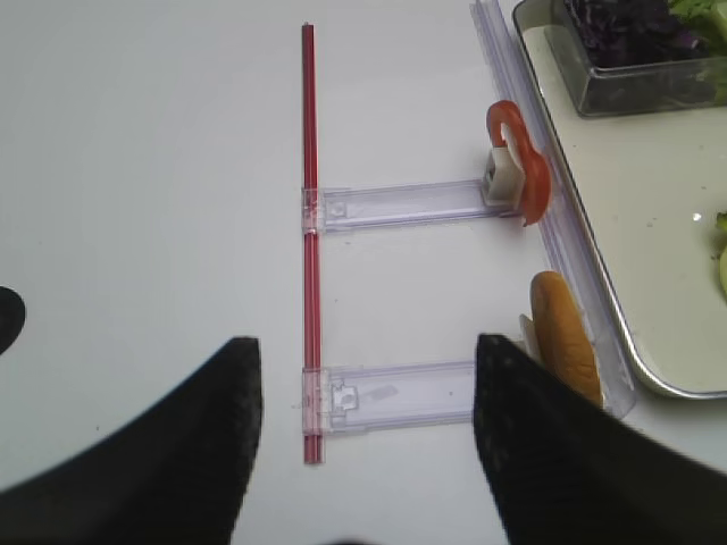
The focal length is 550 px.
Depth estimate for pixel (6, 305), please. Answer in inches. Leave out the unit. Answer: 14.8
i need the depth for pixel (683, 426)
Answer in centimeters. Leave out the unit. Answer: 31.2
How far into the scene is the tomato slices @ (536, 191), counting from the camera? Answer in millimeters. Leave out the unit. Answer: 348
